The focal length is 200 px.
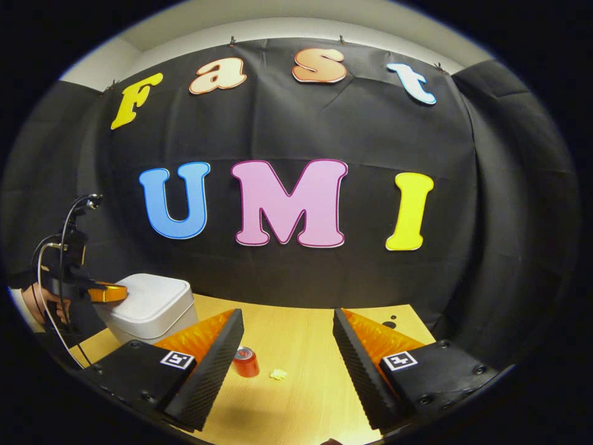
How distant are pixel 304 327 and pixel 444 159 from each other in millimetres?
924

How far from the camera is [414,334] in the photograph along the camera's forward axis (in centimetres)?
54.4

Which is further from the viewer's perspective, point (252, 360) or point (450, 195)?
point (450, 195)

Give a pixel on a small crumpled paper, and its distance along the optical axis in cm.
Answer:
(277, 373), 40.2 cm

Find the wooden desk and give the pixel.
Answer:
[305, 395]

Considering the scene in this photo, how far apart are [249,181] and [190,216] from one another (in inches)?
10.40

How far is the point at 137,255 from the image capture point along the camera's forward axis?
705 mm

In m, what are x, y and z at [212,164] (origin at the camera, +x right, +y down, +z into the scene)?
(-0.288, -0.234, 0.620)

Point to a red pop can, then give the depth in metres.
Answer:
(244, 361), 0.340 metres

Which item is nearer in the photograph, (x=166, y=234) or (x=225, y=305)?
(x=166, y=234)

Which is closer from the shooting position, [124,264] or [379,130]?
[379,130]

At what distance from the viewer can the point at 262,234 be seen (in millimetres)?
686

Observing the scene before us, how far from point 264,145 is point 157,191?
45.3 centimetres

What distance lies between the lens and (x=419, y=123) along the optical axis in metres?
0.564

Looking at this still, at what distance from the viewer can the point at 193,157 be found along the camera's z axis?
604 mm

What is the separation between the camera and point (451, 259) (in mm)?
670

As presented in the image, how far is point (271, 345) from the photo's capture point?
21.41 inches

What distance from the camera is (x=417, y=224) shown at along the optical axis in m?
0.647

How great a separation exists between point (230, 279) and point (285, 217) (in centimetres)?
36.9

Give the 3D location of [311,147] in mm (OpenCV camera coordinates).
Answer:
(53, -278, 606)
